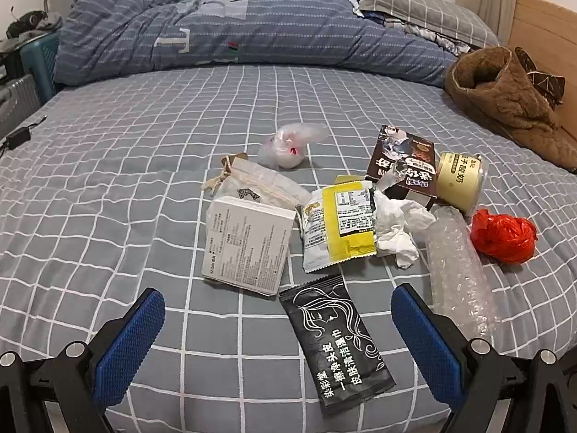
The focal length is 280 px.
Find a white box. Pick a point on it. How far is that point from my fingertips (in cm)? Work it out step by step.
Where the fingertips would meet: pixel (276, 288), depth ≈ 13.1 cm
White box: pixel (247, 234), depth ≈ 23.2 cm
Ahead = object depth - fingertip depth = 23.2 - 13.1 = 10.1 cm
Right of the fingertips ≈ -2.4 cm
Down from the fingertips ≈ -1.8 cm
Distance = √(ahead² + right² + down²) = √(10.1² + (-2.4)² + (-1.8)²) = 10.5 cm
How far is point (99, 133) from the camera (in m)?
0.482
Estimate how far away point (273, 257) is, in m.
0.232
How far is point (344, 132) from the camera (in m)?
0.489
